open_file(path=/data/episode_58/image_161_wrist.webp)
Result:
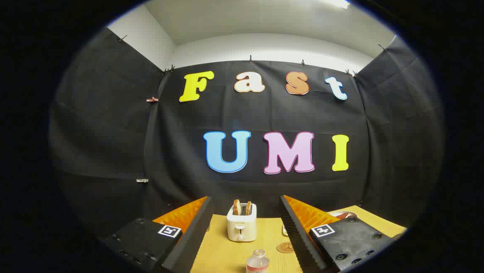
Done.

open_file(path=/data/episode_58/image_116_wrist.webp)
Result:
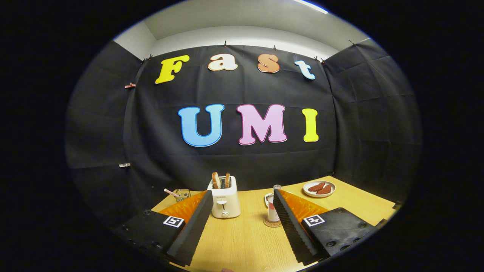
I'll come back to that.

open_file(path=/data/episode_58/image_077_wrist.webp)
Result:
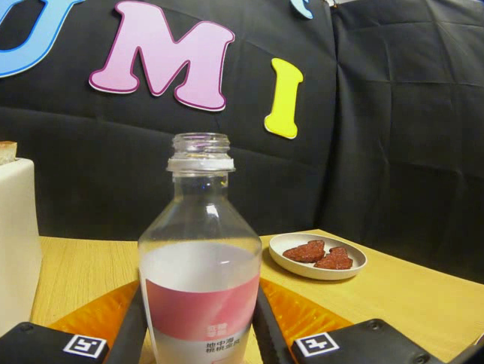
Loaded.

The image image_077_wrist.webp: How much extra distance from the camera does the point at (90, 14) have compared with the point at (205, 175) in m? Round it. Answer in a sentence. Depth-wise, the point at (90, 14) exceeds the point at (205, 175) by 0.23 m.
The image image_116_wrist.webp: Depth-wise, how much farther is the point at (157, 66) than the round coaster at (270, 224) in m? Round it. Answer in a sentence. Along the optical axis, the point at (157, 66) is offset behind the round coaster at (270, 224) by 0.32 m.
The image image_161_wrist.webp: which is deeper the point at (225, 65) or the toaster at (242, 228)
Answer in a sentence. Comparing the toaster at (242, 228) and the point at (225, 65), the more distant object is the point at (225, 65).
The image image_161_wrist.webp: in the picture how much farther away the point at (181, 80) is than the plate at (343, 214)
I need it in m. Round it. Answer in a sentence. Along the depth axis, the point at (181, 80) lies beyond the plate at (343, 214) by 0.56 m.
